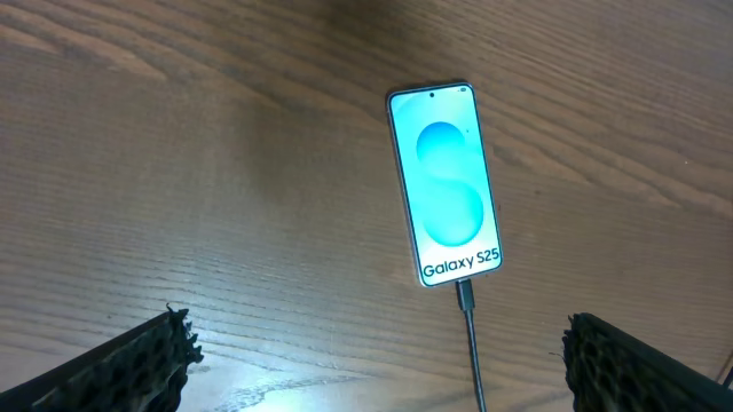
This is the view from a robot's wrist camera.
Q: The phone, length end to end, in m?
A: 0.145 m
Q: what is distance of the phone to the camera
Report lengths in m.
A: 0.274 m
